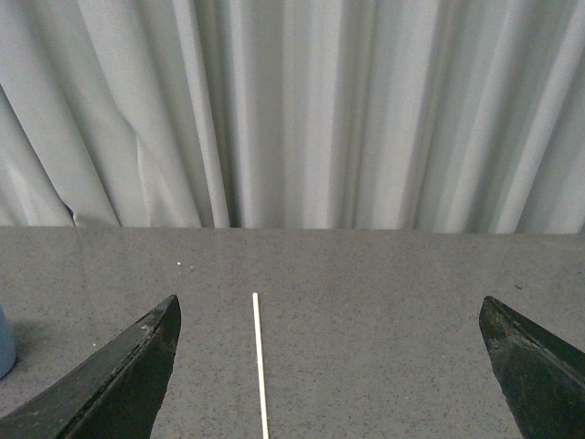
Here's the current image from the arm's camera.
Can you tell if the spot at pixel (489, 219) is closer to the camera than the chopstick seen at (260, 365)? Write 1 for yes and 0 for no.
0

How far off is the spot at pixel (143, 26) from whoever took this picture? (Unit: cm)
50.5 cm

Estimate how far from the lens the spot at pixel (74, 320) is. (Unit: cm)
47.8 cm

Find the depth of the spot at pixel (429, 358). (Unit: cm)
42.7 cm

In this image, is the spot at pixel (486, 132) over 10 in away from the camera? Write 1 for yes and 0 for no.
1

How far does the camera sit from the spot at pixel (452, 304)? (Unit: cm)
50.7 cm

